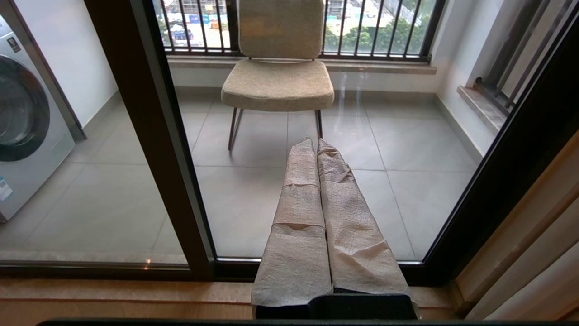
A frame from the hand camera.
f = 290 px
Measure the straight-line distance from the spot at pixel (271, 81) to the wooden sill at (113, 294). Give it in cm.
Roughly 118 centimetres in a straight line.
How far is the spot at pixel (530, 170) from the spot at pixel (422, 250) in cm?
roughly 60 centimetres
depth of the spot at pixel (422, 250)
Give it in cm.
Approximately 120 centimetres.
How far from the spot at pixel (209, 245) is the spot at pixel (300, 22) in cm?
123 centimetres
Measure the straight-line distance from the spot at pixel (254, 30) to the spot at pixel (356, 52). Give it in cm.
Approximately 70 centimetres.
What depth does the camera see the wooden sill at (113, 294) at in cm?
It's 108 centimetres away.
